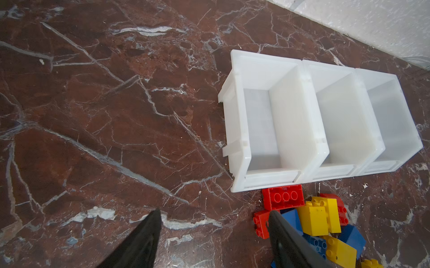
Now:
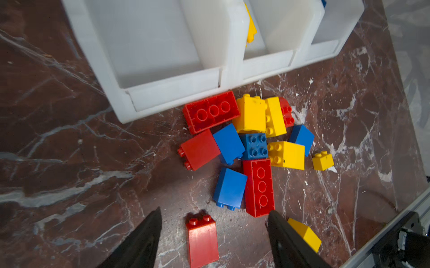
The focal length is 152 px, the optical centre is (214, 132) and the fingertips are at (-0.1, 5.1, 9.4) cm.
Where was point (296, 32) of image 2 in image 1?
[358, 153]
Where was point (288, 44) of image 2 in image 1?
[351, 159]
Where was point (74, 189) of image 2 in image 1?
[189, 224]
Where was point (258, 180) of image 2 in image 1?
out of view
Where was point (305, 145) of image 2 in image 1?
[357, 249]
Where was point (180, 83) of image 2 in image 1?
[272, 176]
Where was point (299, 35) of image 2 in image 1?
[361, 157]
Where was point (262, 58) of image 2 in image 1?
[329, 167]
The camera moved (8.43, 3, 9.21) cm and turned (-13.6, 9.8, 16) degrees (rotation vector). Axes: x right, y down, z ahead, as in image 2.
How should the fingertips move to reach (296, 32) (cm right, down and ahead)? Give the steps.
Same point in image 1: (358, 153)
Lens distortion: small, but non-square pixels can throw off triangulation
Depth by eye ~ 20.1 cm
Right of the camera ~ 10.9 cm
Down from the camera ~ -12.6 cm
From the fingertips = (right, down, depth) - fingertips = (10.9, -12.6, 20.1) - (-0.1, 5.1, 9.4) = (11.0, -17.7, 10.7) cm
Between the fingers? no
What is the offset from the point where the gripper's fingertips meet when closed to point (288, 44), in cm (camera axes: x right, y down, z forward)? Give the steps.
Same point in image 1: (351, 159)
Lens distortion: small, but non-square pixels can throw off triangulation
Depth by eye ~ 21.5 cm
Right of the camera ~ 10.6 cm
Down from the camera ~ -11.8 cm
From the fingertips = (right, down, depth) - fingertips = (10.6, -11.8, 21.5) - (-0.1, 5.1, 9.4) = (10.7, -16.9, 12.1) cm
Between the fingers? no
